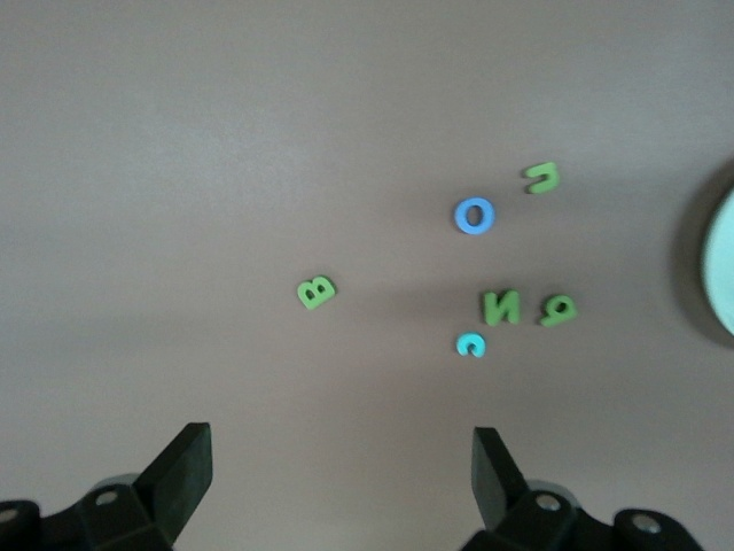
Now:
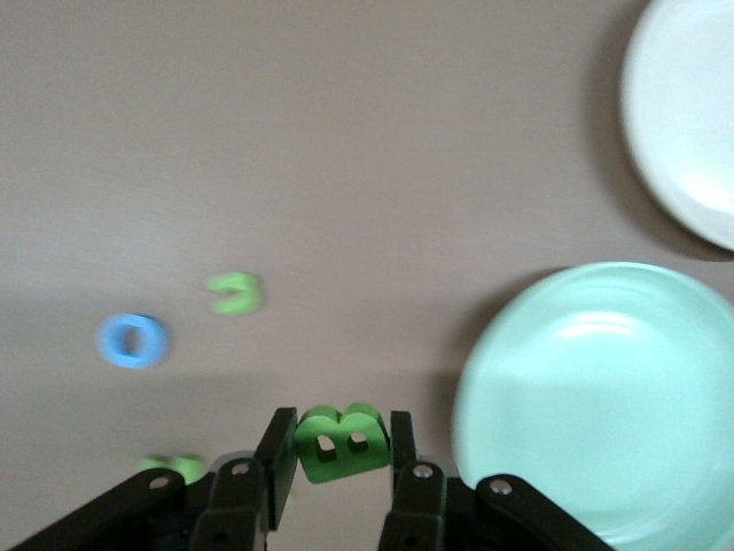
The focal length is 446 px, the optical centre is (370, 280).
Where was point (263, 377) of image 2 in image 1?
[563, 234]
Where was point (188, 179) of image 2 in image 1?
[509, 94]
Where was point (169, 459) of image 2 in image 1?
[503, 294]
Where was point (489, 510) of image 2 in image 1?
on the gripper
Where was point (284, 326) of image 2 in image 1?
[578, 198]
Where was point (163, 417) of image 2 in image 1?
[495, 265]
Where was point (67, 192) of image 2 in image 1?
[423, 112]
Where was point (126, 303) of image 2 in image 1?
[468, 189]
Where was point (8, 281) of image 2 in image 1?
[388, 180]
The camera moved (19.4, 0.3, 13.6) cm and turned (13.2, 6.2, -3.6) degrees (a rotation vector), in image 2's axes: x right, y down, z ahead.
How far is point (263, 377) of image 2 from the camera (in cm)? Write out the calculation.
In image 1: (563, 234)
Lens distortion: small
With the camera's turn undone = (563, 234) rotated by (-13.2, -6.2, 3.6) degrees = (508, 347)
Disparity in x = 508 - 263 = 245 px
Pixels from centre = 508 - 370 = 138 px
Depth = (focal length * move right - pixels from centre * move ahead) / disparity = (446 * 19.4 - 138 * 13.6) / 245 = (8652.4 - 1876.8) / 245 = 6775.6 / 245 = 27.7 cm
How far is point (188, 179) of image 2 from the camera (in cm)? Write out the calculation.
In image 1: (509, 94)
Lens distortion: small
With the camera's turn undone = (509, 94) rotated by (-13.2, -6.2, 3.6) degrees = (458, 216)
Disparity in x = 458 - 188 = 270 px
Pixels from centre = 458 - 370 = 88 px
Depth = (focal length * move right - pixels from centre * move ahead) / disparity = (446 * 19.4 - 88 * 13.6) / 270 = (8652.4 - 1196.8) / 270 = 7455.6 / 270 = 27.6 cm
